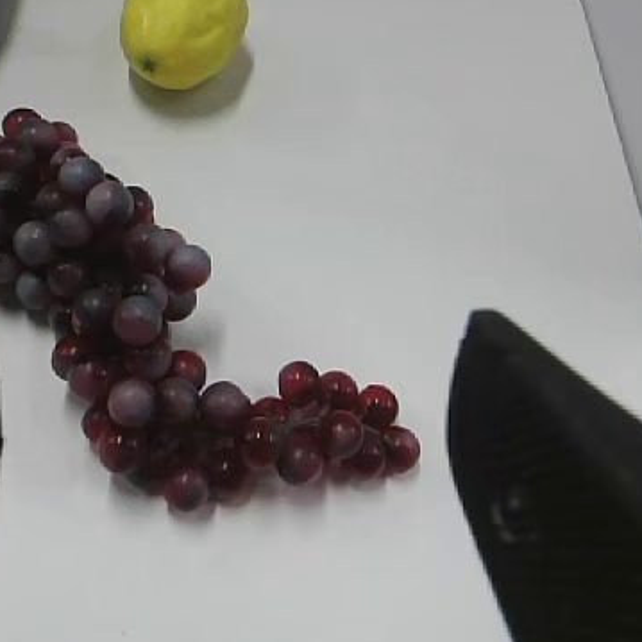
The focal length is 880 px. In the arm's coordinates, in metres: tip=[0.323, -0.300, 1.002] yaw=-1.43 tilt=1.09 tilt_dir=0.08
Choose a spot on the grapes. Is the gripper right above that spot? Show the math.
Grapes: at (111, 301)
Spot straight below the gripper: below the picture
Gap right in the picture ≈ -0.022 m
Gap up in the picture ≈ 0.109 m
Picture right, in the arm's axes = (cos(yaw), sin(yaw)) = (cos(-1.43), sin(-1.43)) = (0.140, -0.990)
Picture up, in the arm's axes = (-sin(yaw), cos(yaw)) = (0.990, 0.140)
Move = gap right · picture right + gap up · picture up = -0.022 · (0.140, -0.990) + 0.109 · (0.990, 0.140) = (0.105, 0.037) m
Target = tip + move = (0.323, -0.300) + (0.105, 0.037) = (0.428, -0.263) m
Distance to move = √(0.105² + 0.037²) = 0.111 m
Lined up (within 0.02 m)? 0.111 ≥ 0.02, so no
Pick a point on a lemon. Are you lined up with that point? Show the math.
Lemon: at (186, 22)
Spot straight below the gripper: below the picture
Gap right in the picture ≈ 0.002 m
Gap up in the picture ≈ 0.255 m
Picture right, in the arm's axes = (cos(yaw), sin(yaw)) = (cos(-1.43), sin(-1.43)) = (0.140, -0.990)
Picture up, in the arm's axes = (-sin(yaw), cos(yaw)) = (0.990, 0.140)
Move = gap right · picture right + gap up · picture up = 0.002 · (0.140, -0.990) + 0.255 · (0.990, 0.140) = (0.253, 0.034) m
Target = tip + move = (0.323, -0.300) + (0.253, 0.034) = (0.576, -0.266) m
Distance to move = √(0.253² + 0.034²) = 0.255 m
Lined up (within 0.02 m)? 0.255 ≥ 0.02, so no
